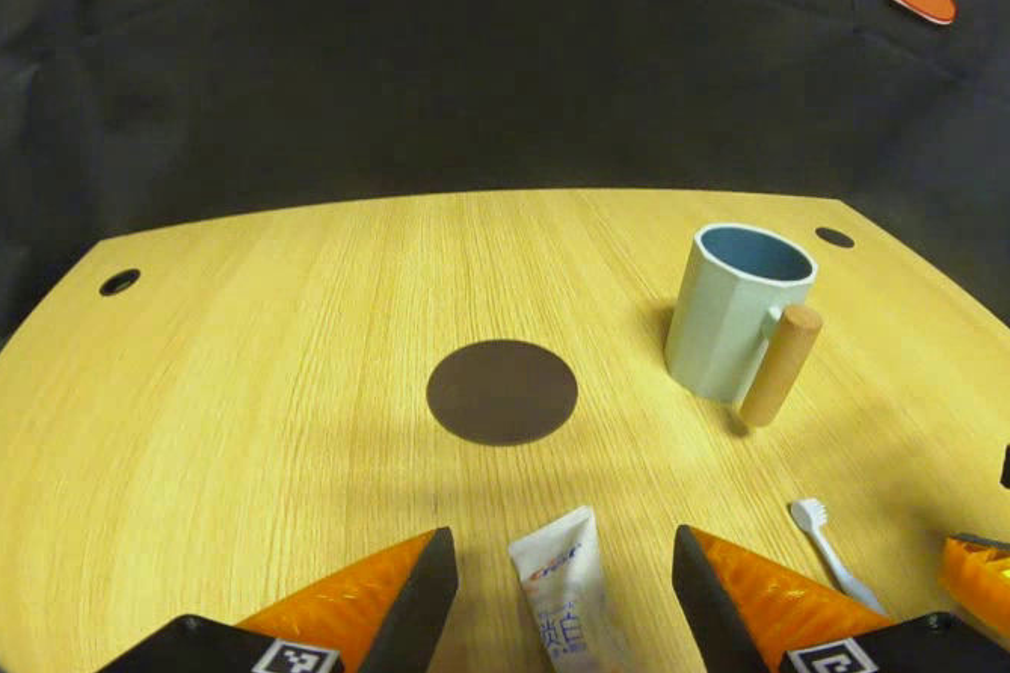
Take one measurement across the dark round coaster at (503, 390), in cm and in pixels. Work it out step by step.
Actual span ≈ 9.9 cm
Edge pixels: (426, 393), (578, 393)
Span in pixels = 578 − 426 = 152 px
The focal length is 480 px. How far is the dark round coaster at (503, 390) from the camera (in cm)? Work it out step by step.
Distance from the camera = focal length × actual span / span in pixels = 480 × 9.9 / 152 = 31.3 cm
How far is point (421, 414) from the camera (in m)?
0.286
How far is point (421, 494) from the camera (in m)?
0.241
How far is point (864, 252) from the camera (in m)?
0.556
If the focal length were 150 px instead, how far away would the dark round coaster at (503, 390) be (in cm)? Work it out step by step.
Distance from the camera = focal length × actual span / span in pixels = 150 × 9.9 / 152 = 9.8 cm
